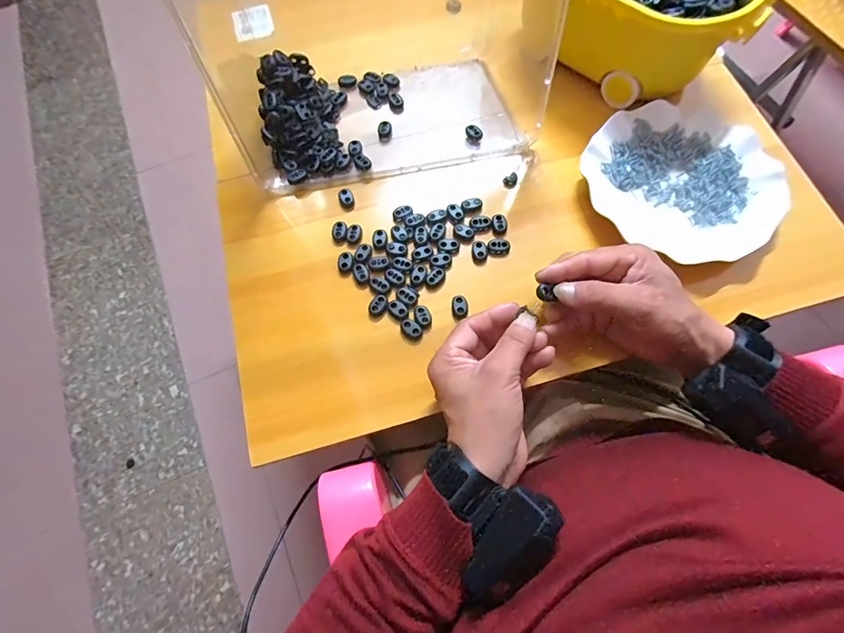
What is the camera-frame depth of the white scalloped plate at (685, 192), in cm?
42.5
